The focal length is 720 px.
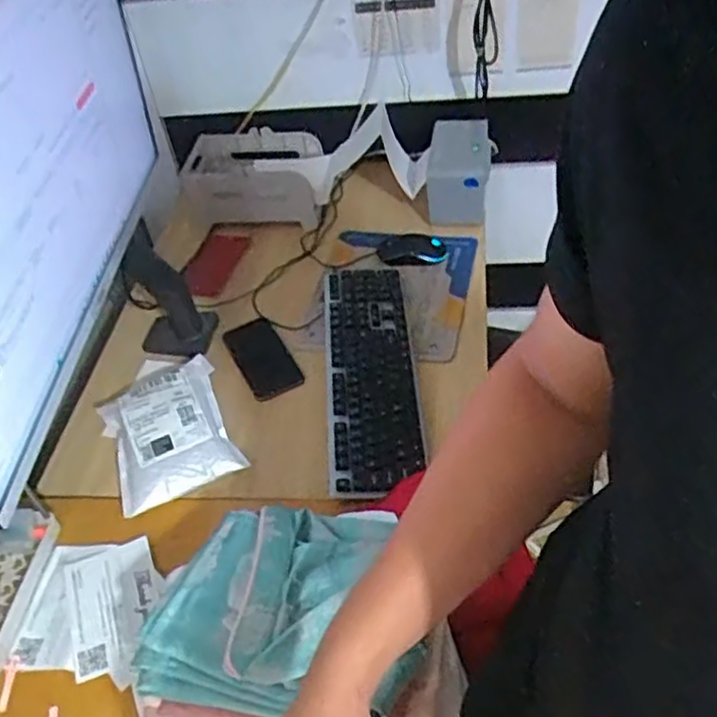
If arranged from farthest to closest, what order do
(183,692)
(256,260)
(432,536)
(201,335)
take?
(256,260) > (201,335) > (183,692) > (432,536)

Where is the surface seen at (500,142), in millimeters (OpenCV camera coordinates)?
(251, -381, 1284)

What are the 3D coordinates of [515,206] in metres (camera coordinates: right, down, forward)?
(0.296, -0.287, 1.365)

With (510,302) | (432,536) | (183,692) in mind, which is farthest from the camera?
(510,302)

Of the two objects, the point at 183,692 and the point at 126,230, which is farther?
the point at 126,230

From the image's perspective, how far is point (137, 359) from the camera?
109.3 cm

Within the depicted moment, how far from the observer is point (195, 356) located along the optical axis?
103.2 centimetres

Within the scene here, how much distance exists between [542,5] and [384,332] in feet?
2.10

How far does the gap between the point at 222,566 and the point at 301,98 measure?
95.4cm

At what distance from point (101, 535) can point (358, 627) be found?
54.3cm

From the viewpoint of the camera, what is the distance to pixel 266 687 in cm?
61.3

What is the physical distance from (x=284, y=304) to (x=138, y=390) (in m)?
0.31

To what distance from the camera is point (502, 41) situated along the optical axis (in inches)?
47.19

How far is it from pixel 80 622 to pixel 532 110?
1.07 meters

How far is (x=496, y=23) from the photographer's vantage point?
1165mm

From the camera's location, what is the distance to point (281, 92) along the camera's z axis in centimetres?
136.2

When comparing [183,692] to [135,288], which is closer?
[183,692]

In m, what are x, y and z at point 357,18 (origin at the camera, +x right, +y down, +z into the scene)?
(-0.002, -0.579, 1.247)

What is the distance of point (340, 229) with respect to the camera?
1.28m

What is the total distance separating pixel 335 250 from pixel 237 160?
28.5cm

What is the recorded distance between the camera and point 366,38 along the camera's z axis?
1.28m

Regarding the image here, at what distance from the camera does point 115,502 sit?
3.092 feet
